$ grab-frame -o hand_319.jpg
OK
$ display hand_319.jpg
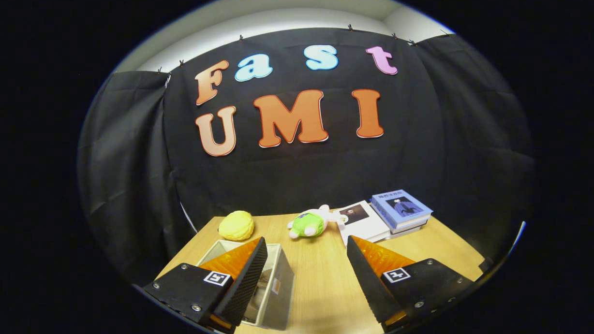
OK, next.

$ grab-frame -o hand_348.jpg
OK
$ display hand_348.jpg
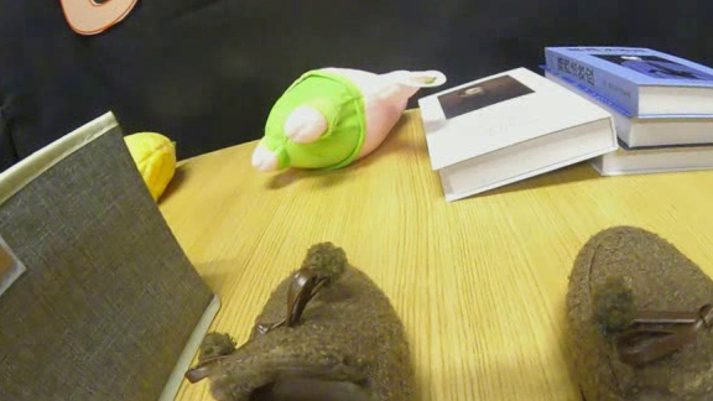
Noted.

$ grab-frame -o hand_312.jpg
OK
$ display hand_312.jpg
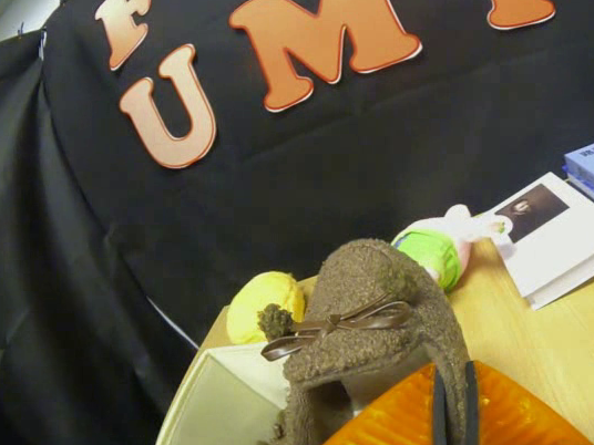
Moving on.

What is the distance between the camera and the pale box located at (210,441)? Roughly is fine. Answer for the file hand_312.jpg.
0.33 m
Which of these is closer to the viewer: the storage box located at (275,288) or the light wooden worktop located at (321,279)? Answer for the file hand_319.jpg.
the storage box
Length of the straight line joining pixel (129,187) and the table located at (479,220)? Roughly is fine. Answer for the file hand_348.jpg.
0.25 m
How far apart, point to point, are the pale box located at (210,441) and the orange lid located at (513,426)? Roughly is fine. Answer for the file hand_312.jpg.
0.37 m
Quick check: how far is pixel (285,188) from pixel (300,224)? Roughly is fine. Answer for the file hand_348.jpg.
0.10 m
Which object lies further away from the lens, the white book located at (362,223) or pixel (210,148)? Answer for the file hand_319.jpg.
pixel (210,148)
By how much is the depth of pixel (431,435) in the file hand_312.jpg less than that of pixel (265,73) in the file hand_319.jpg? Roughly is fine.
0.65 m
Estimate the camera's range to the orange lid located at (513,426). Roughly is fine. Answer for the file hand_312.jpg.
0.08 m
